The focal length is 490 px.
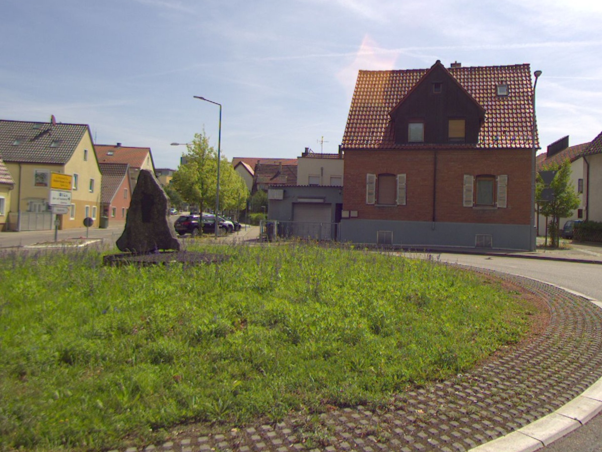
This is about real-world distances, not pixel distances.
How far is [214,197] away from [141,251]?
21.6 meters

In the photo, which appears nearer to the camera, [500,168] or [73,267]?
[73,267]

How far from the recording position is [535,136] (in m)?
22.5

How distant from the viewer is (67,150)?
43.1 m

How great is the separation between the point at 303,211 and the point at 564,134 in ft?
111

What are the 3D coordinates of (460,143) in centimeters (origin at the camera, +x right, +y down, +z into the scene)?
(778, -384, 2320)

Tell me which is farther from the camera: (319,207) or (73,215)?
(73,215)

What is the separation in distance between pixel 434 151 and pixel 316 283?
18810mm

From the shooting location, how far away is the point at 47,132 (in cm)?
4467

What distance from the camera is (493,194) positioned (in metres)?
23.0

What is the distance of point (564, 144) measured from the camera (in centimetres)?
4704

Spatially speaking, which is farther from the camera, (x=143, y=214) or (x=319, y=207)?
(x=319, y=207)

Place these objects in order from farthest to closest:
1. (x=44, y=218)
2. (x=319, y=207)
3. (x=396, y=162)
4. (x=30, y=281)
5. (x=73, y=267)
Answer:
(x=44, y=218) → (x=319, y=207) → (x=396, y=162) → (x=73, y=267) → (x=30, y=281)

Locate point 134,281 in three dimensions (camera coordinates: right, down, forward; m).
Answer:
(-2.29, 0.74, 6.97)

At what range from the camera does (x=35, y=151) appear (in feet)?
139

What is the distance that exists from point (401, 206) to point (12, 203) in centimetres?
3374

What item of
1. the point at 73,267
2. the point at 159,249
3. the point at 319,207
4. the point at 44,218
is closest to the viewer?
the point at 73,267

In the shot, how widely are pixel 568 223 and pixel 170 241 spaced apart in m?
32.5

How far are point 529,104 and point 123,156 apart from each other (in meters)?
57.4

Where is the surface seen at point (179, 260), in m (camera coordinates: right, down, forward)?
(-2.01, 0.54, 8.28)

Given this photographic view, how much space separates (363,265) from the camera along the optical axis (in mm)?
8783

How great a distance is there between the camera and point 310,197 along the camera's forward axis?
28.3 m

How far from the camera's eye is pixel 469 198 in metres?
23.3
